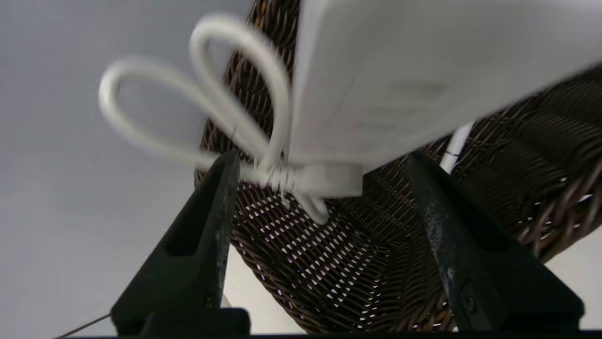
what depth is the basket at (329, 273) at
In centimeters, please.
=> Approximately 22.9 centimeters
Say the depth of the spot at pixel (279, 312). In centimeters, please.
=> Approximately 37.4 centimeters
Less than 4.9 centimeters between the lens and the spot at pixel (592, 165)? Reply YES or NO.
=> NO
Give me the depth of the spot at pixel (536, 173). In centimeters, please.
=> Approximately 13.9 centimeters
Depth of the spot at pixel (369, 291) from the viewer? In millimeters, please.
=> Approximately 220 millimeters
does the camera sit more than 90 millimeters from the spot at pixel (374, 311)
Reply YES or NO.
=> YES
